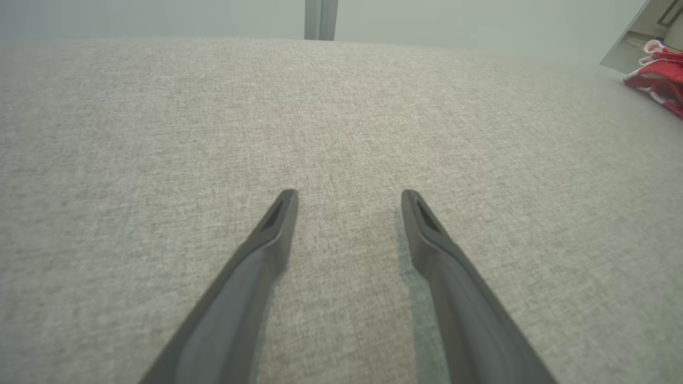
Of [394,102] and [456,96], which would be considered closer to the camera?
[394,102]

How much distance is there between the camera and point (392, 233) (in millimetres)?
102

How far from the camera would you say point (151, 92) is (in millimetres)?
146

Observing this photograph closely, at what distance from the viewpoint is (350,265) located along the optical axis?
91 millimetres

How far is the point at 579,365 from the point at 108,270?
0.504 feet

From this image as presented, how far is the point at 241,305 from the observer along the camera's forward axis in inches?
2.44

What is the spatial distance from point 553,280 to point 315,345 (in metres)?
0.093

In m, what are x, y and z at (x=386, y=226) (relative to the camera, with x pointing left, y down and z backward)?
(-0.018, 0.017, -0.103)

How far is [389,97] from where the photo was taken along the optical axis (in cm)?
17.7

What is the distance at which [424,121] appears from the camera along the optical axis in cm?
16.1

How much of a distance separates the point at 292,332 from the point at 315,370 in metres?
0.012

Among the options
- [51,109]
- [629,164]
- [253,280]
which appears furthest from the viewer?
[629,164]

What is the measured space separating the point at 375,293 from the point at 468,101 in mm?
165

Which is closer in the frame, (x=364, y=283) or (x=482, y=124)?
(x=364, y=283)

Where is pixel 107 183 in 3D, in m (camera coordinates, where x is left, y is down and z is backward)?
(0.092, 0.000, -0.100)

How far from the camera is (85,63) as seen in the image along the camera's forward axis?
163mm

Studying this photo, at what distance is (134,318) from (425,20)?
730mm

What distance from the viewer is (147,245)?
0.280ft

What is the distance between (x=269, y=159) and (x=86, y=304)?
7.8 centimetres

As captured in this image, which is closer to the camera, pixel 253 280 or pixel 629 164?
pixel 253 280

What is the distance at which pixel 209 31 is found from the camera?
19.02 inches

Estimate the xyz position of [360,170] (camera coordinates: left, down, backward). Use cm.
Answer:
(-0.9, -0.7, -12.3)

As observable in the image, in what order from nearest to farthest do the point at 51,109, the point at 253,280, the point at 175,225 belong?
1. the point at 253,280
2. the point at 175,225
3. the point at 51,109
